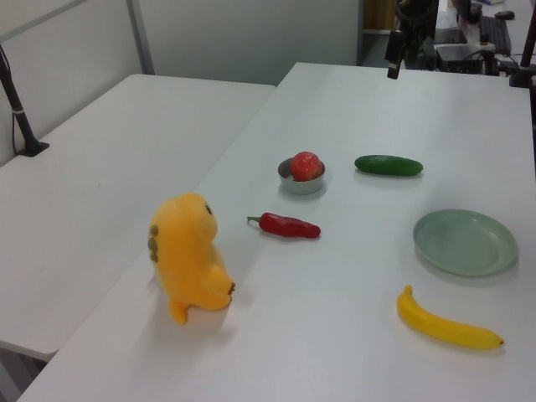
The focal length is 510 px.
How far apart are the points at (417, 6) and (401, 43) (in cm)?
7.1
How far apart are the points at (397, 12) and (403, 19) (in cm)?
2.1
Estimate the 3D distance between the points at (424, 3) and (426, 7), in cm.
1.0
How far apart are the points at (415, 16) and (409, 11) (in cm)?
1.6
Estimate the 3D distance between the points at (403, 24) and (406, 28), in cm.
0.9
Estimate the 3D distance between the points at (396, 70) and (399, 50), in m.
0.056
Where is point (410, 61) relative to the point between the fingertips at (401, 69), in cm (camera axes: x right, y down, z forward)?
2.7, -2.5, 2.5
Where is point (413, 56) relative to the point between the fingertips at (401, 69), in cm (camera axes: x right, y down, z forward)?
2.9, -3.3, 1.6
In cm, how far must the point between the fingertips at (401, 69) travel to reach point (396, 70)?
5.3
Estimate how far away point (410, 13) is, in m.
0.973
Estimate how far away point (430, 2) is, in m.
0.959
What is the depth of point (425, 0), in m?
0.954
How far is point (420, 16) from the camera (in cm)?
97.3
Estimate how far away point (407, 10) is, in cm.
97.2
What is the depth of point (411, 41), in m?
1.012
